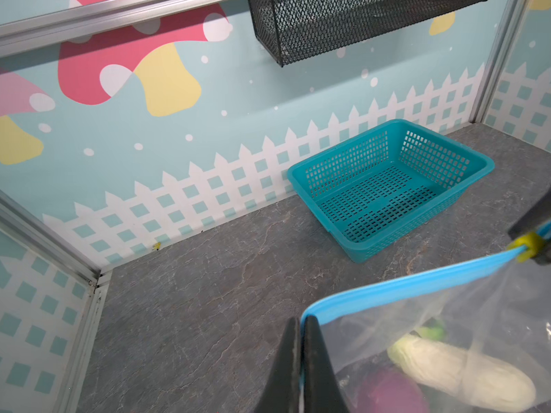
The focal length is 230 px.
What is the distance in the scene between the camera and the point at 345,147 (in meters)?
0.553

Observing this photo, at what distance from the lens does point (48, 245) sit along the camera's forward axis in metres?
0.535

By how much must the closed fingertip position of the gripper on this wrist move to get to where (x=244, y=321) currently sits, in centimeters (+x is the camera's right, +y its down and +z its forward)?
(-6.3, 14.5, 33.5)

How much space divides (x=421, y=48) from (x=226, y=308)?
0.721m

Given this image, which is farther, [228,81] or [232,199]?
[232,199]

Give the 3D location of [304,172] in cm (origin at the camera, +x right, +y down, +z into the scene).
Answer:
(7.3, -7.7, 54.2)

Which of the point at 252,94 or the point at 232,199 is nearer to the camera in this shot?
the point at 252,94

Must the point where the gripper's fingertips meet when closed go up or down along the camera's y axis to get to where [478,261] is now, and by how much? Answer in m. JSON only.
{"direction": "up", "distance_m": 0.024}

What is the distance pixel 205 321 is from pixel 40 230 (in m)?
0.393

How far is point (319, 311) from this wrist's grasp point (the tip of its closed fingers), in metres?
0.012

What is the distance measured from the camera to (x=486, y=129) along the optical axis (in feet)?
2.068

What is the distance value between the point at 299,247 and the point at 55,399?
50.9cm

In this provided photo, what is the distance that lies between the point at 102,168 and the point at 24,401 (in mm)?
381

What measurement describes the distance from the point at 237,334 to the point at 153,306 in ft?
0.654

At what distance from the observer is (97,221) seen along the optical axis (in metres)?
0.571

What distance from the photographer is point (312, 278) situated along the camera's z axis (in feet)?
1.481

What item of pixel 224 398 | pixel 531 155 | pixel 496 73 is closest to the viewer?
pixel 224 398

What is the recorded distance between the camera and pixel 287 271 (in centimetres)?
47.6

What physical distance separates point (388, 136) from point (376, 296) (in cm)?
58.9

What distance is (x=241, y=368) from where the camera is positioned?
0.382 metres

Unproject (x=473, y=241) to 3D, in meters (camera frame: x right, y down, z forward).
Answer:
(0.389, 0.064, 0.416)

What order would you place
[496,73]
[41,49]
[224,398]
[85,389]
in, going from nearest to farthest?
[224,398] < [41,49] < [85,389] < [496,73]

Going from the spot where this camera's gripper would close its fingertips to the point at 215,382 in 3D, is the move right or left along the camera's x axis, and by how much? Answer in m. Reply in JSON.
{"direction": "left", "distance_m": 0.099}

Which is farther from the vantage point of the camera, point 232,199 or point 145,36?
point 232,199

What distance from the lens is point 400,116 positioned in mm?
632

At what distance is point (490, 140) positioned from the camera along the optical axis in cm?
59.2

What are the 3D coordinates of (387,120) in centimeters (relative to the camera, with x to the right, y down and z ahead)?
(32.3, -23.1, 62.7)
